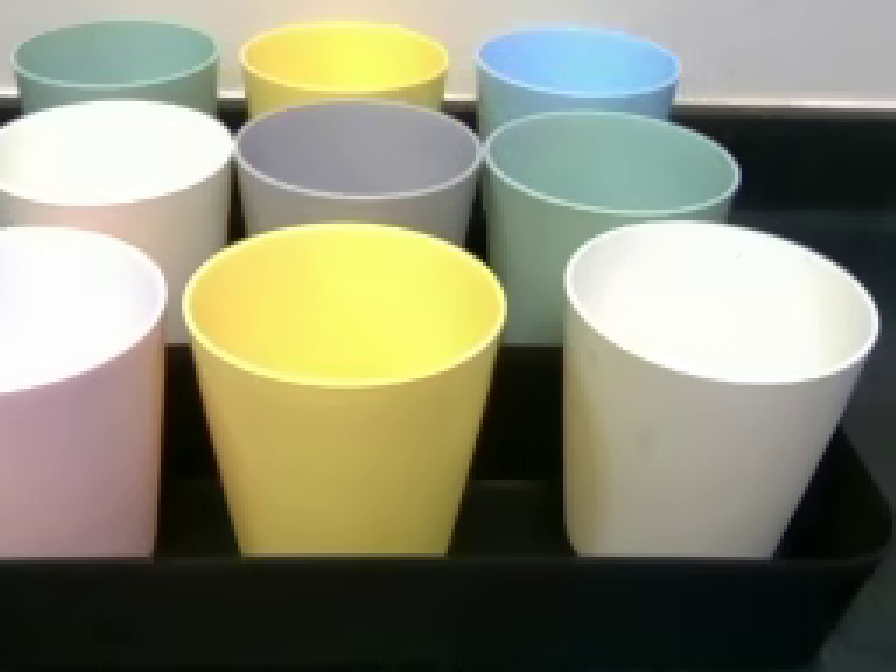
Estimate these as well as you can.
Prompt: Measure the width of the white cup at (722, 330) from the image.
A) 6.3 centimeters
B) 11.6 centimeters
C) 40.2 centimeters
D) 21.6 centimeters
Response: A) 6.3 centimeters

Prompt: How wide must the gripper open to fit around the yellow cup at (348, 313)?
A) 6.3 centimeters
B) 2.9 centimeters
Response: A) 6.3 centimeters

